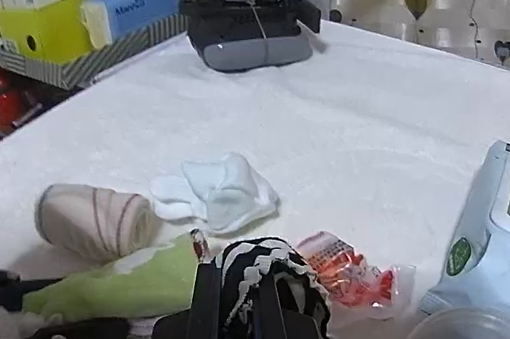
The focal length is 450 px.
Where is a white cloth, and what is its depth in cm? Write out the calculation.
Position in the image: (225, 194)
Opposite edges: (207, 162), (222, 234)
Size in pixels = sqrt((222 - 207)^2 + (234 - 162)^2) = 74 px
True size: about 4.8 cm
Depth = focal length * true size / size in pixels = 450 * 4.8 / 74 = 29.2 cm
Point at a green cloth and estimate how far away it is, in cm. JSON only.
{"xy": [152, 282], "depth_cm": 21.3}
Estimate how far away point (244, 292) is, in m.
0.113
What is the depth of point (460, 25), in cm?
60.8
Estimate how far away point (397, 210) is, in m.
0.307
